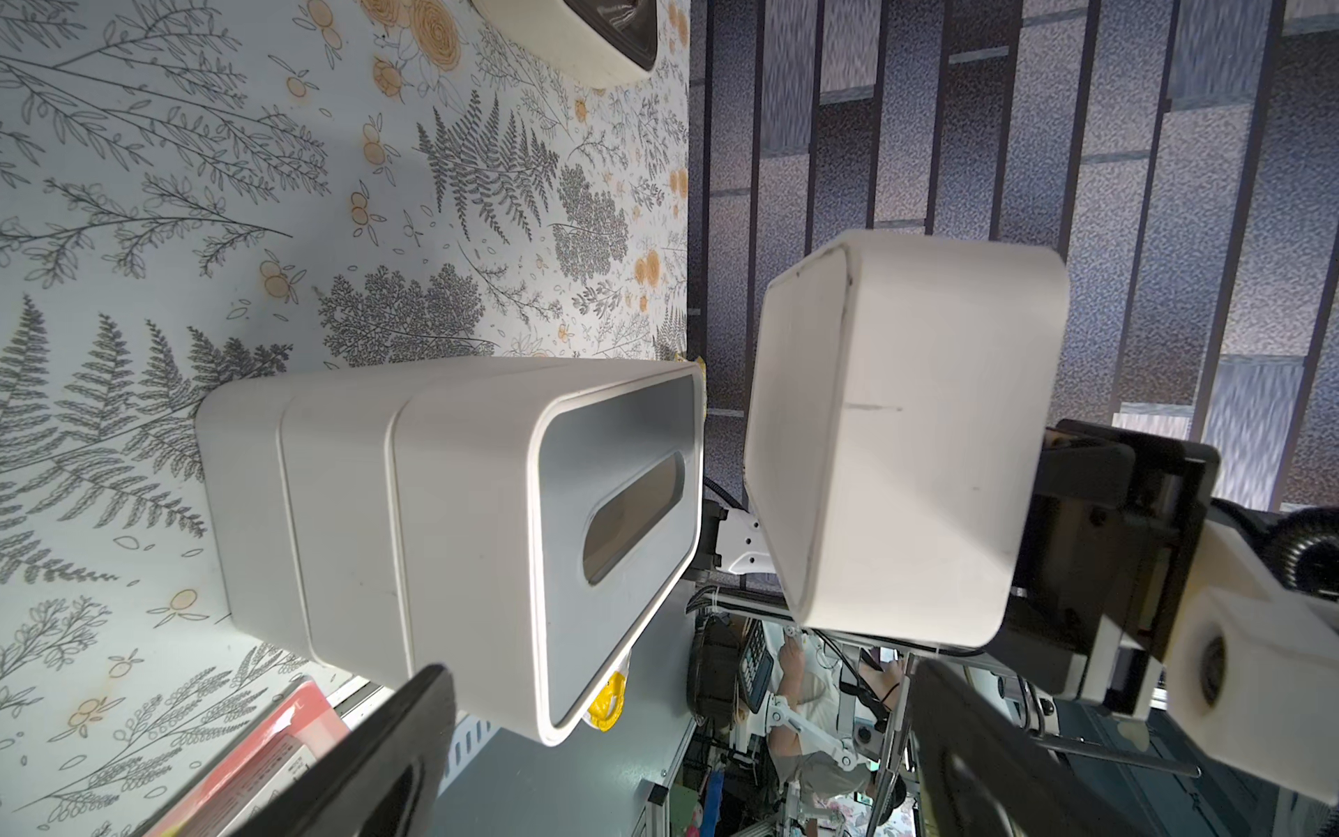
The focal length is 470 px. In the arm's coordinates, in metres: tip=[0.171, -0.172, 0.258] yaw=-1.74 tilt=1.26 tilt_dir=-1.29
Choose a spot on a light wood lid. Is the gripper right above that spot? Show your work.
Light wood lid: pixel (906, 434)
Where the gripper would land: (71, 552)
Gap right in the image ~ 0.057 m
Gap up in the image ~ 0.043 m
Image right, in the arm's axes = (cos(yaw), sin(yaw)) = (cos(-1.74), sin(-1.74)) = (-0.168, -0.986)
Image up, in the arm's axes = (-sin(yaw), cos(yaw)) = (0.986, -0.168)
Move = gap right * image right + gap up * image up = 0.057 * (-0.168, -0.986) + 0.043 * (0.986, -0.168) = (0.033, -0.063) m
Target = tip + move = (0.171, -0.172) + (0.033, -0.063) = (0.204, -0.235) m
Distance to move = sqrt(0.033**2 + (-0.063)**2) = 0.071 m
Lined up (within 0.02 m)? 0.071 >= 0.02, so no
